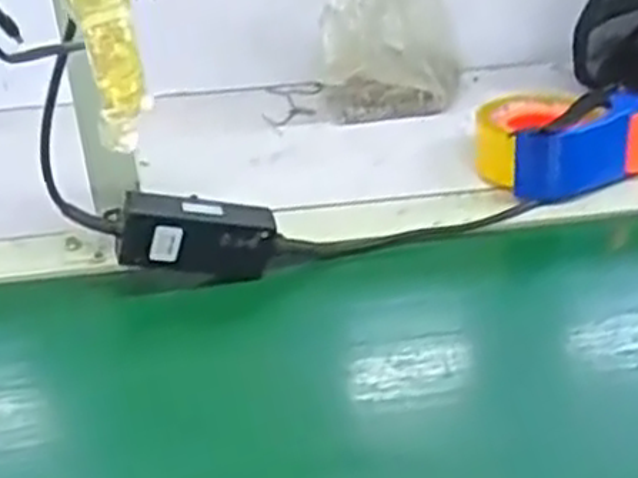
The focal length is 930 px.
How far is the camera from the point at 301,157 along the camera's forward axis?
858 millimetres

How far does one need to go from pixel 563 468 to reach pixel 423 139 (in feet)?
1.088

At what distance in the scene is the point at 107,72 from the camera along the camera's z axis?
0.814 ft

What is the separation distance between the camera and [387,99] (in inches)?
36.68

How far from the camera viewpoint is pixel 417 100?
3.035 feet

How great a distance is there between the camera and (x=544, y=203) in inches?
31.40

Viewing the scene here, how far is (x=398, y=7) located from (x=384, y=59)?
0.049 m

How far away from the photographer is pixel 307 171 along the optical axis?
83.7 cm

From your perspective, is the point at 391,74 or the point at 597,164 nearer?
the point at 597,164

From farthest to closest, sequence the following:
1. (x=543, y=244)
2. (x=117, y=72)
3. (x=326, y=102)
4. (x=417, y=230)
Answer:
(x=326, y=102)
(x=543, y=244)
(x=417, y=230)
(x=117, y=72)

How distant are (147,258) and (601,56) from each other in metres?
0.543

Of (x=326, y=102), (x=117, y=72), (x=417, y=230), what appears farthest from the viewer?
(x=326, y=102)

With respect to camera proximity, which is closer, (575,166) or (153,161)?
(575,166)

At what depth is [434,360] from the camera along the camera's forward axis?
65.8 centimetres

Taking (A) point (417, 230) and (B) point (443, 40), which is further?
(B) point (443, 40)

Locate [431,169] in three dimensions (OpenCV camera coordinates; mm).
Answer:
(104, -64, 859)

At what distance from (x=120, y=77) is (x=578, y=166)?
611mm

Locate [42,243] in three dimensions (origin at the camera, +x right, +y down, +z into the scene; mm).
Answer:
(-227, 4, 759)

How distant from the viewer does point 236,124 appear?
913mm

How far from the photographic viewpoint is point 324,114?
955 millimetres

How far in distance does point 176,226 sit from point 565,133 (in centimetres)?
34.0

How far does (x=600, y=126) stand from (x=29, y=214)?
19.27 inches

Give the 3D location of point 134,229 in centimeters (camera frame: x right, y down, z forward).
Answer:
(-13.5, -0.7, 67.9)
